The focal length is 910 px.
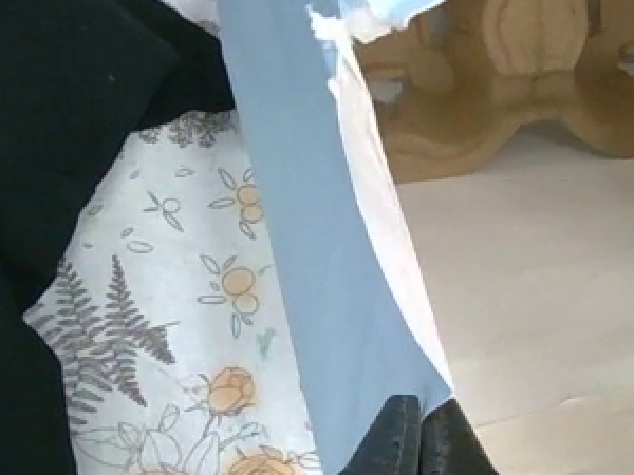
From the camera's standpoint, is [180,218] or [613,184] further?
[180,218]

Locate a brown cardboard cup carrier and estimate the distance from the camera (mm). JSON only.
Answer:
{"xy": [599, 28], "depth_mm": 323}

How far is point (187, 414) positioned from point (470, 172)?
144 millimetres

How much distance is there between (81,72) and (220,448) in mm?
151

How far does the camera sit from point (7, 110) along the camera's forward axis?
347 millimetres

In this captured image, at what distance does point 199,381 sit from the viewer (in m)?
0.364

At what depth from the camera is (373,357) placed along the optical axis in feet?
0.517

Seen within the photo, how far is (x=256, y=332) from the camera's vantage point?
36.9 centimetres

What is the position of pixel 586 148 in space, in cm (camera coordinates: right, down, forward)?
(10.4, -3.4, 34.2)

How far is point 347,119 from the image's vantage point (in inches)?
5.74

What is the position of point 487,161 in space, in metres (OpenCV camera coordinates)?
(0.066, -0.029, 0.348)

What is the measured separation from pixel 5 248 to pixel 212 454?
10.8cm

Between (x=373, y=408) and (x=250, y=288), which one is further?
(x=250, y=288)

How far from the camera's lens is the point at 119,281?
0.374m

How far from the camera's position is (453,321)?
0.257 meters

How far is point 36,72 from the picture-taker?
13.90 inches

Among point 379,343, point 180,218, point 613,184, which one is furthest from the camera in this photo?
point 180,218

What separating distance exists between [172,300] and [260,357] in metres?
0.042
